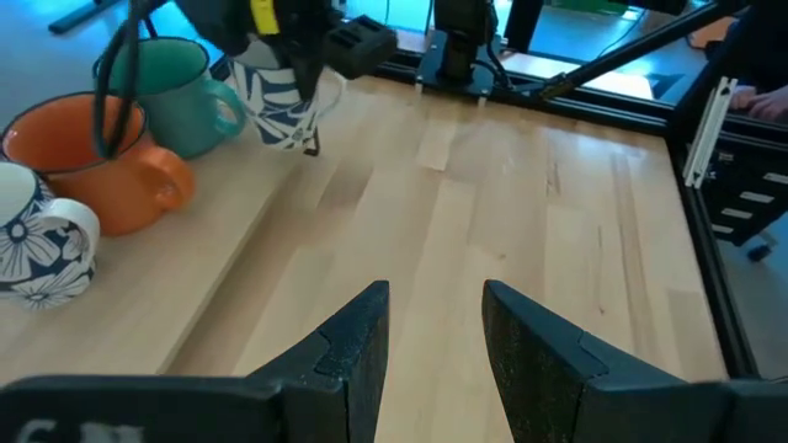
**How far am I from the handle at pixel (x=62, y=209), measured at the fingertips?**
316 mm.

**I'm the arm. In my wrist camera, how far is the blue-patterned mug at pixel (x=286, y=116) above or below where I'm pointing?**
22 mm up.

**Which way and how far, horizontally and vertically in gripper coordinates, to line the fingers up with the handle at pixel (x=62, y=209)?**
258 mm to the left / 33 mm down.

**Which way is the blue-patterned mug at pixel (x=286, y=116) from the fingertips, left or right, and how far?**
124 mm to the left.

